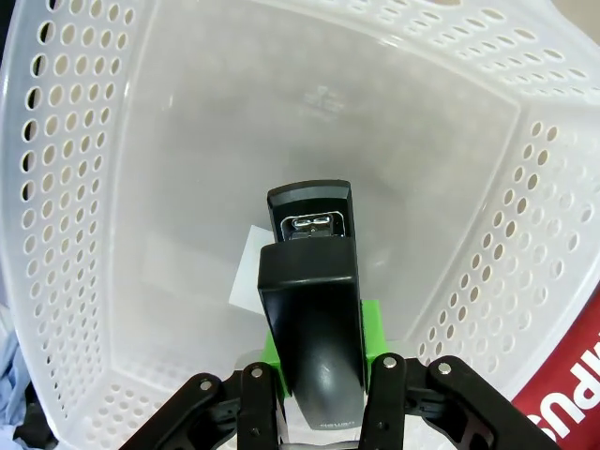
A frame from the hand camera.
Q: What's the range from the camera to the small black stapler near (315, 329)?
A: About 9.8 cm from the camera.
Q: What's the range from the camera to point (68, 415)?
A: About 16.0 cm from the camera.
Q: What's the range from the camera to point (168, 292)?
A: About 18.5 cm from the camera.
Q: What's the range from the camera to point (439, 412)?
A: About 9.1 cm from the camera.
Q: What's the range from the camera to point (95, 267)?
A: About 16.5 cm from the camera.
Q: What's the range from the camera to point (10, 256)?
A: About 10.0 cm from the camera.
